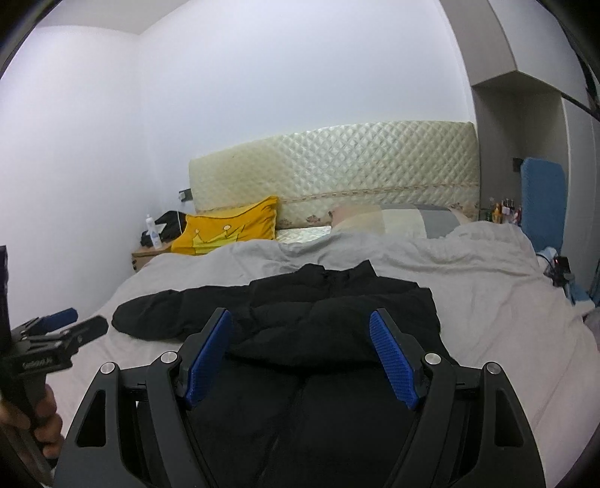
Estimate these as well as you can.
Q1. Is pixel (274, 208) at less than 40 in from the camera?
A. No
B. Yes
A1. A.

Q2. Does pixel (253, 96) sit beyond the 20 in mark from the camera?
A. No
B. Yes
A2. B.

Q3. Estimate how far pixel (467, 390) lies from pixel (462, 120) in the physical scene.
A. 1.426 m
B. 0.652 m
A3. A.

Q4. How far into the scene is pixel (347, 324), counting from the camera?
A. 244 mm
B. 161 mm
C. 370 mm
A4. C.

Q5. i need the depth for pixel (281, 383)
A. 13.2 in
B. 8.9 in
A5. A.

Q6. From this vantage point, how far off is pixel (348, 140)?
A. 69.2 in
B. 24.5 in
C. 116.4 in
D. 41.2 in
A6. D.

